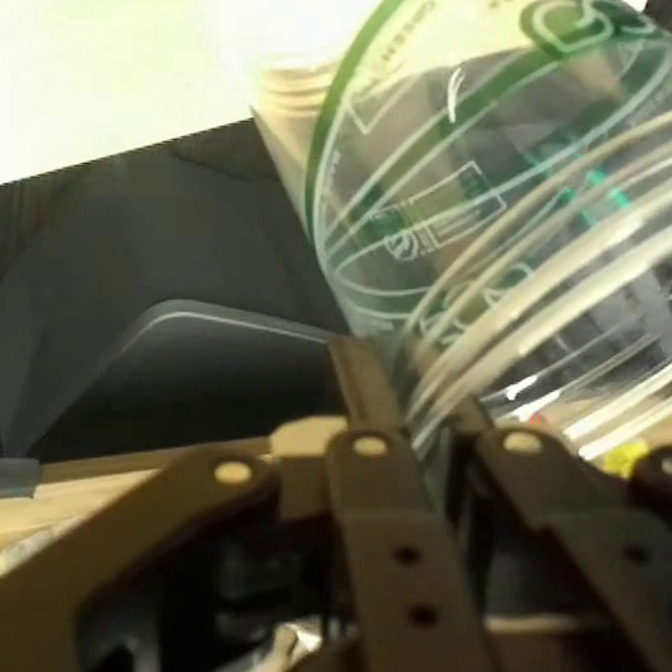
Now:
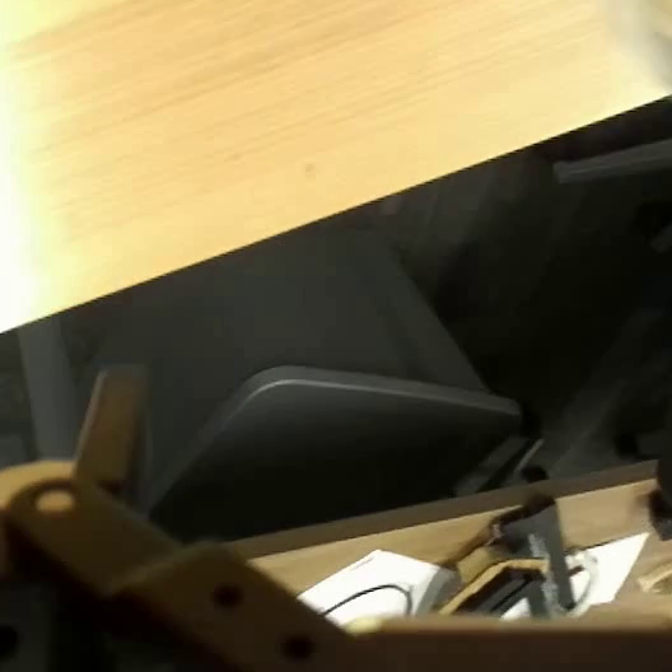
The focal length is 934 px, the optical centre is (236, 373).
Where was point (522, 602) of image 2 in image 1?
hidden
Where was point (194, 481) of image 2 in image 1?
[89, 406]
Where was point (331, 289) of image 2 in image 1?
[232, 234]
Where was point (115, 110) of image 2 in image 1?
[23, 21]
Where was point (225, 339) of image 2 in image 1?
[127, 271]
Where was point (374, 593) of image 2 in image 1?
hidden
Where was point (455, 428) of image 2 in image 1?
hidden
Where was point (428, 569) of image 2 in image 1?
hidden
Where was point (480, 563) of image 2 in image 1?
hidden
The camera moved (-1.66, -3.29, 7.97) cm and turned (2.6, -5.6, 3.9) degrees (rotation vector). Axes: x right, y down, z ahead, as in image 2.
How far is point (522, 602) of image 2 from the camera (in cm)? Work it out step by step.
Same point in image 1: hidden, so can't triangulate
Depth ≈ 126.6 cm
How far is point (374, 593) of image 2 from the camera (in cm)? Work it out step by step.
Same point in image 1: hidden, so can't triangulate
Depth ≈ 126.6 cm
